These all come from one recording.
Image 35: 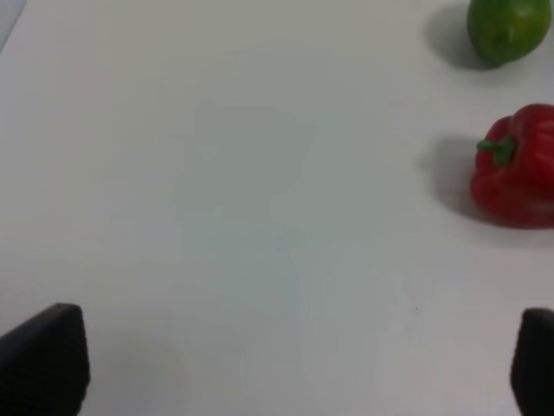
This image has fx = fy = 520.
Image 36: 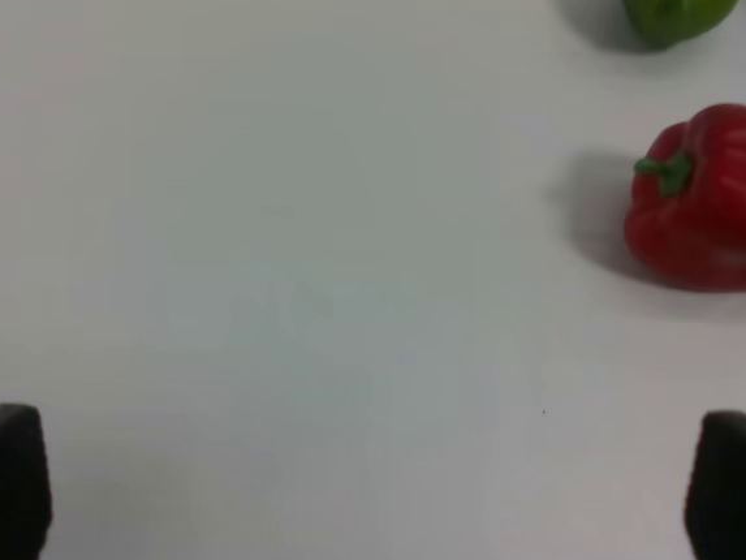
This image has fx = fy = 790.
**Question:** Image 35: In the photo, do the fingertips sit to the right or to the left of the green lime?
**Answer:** left

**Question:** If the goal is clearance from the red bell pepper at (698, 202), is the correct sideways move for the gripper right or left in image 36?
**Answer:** left

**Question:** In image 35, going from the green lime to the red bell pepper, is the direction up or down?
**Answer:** down

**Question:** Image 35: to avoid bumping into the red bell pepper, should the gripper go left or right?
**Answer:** left

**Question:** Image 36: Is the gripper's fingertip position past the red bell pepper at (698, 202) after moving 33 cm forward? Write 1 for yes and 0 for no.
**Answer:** 1

